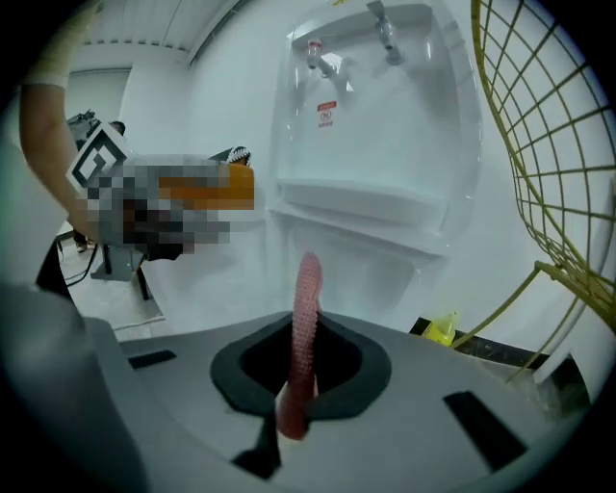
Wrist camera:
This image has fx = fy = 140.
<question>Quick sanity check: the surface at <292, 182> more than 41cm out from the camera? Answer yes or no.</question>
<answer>no</answer>
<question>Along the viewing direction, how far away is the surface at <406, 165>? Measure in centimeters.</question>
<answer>Estimated at 14.0cm.</answer>
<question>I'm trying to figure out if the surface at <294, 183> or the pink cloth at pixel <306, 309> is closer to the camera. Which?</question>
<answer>the pink cloth at pixel <306, 309></answer>
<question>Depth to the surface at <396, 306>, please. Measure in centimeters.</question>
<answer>Roughly 20.1cm from the viewpoint.</answer>
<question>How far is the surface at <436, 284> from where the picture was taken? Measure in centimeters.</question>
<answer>That's 15.5cm.</answer>
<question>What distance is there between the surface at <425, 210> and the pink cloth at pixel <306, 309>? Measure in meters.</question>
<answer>It's about 0.134m.</answer>
